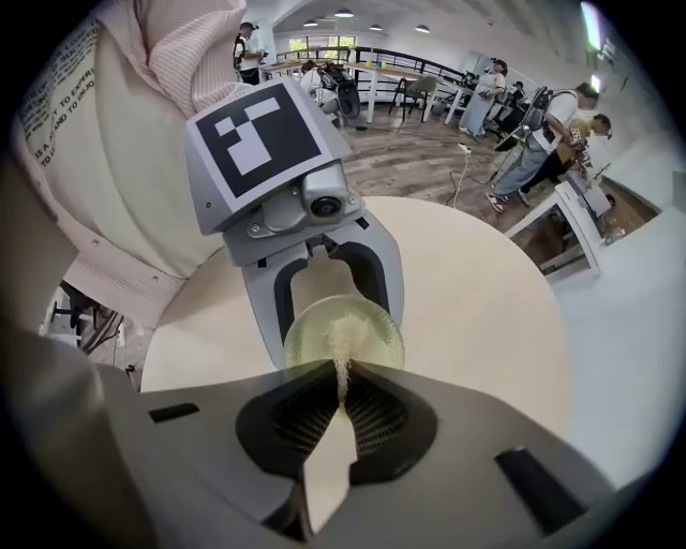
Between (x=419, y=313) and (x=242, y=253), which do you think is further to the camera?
(x=419, y=313)

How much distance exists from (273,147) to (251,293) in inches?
3.39

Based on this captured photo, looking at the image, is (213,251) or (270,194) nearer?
(270,194)

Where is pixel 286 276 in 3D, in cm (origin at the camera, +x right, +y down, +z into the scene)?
(-4.0, -0.2, 10.9)

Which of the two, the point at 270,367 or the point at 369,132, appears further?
the point at 369,132

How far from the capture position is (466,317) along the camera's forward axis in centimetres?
19.1

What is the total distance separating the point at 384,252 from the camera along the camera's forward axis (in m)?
0.117

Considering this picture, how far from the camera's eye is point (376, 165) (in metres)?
1.271

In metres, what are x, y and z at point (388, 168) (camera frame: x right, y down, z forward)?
(0.396, -0.979, 1.260)

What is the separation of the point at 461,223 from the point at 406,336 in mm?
218

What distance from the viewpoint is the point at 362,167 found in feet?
4.125

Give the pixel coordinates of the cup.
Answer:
(373, 335)

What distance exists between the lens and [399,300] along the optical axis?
0.404 feet

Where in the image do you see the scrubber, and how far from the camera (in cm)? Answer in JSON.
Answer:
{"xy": [342, 344], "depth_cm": 10.8}

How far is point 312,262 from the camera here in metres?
0.204

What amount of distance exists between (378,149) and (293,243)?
6.001 ft

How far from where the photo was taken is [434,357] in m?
0.174

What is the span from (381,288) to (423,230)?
168 mm

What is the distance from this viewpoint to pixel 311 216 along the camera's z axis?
87 millimetres
